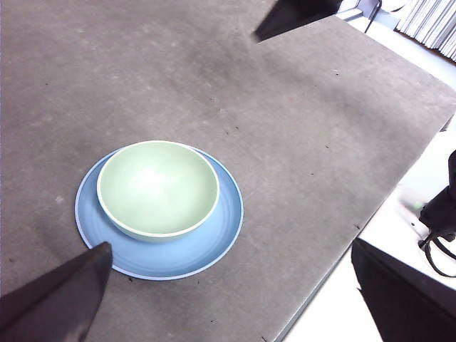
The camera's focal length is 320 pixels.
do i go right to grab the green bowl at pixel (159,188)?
no
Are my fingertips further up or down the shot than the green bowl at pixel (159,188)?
down
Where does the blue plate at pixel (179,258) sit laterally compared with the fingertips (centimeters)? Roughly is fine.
6 centimeters to the left
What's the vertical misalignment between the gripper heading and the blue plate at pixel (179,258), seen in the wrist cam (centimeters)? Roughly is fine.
16 centimeters down
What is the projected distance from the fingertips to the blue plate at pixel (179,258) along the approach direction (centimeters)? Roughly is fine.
22 centimeters
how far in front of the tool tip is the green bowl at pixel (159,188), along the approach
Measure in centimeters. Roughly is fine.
29 centimeters
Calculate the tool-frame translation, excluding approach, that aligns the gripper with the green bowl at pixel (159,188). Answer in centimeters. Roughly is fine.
10 centimeters to the left, then 10 centimeters down
